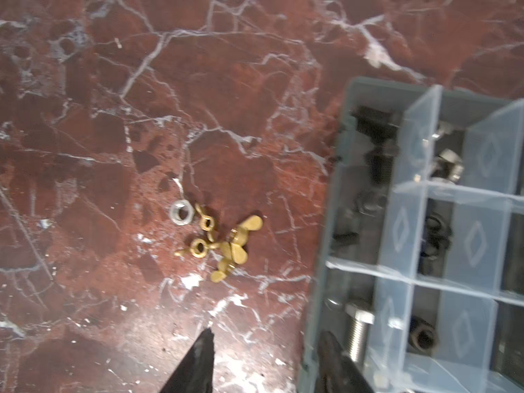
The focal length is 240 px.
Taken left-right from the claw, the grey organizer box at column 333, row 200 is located 6.0 centimetres to the right.
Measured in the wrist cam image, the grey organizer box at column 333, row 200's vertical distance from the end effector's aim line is 0.5 centimetres up.
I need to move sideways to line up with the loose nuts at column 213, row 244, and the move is 4.6 centimetres to the left.
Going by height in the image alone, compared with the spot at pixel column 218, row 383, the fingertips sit higher.
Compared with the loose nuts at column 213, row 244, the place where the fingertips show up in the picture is lower.
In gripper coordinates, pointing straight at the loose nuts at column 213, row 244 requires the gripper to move down.
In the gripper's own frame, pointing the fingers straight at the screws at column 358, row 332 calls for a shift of 9.0 centimetres to the right and 10.8 centimetres down.
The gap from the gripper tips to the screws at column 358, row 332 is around 16.4 centimetres.
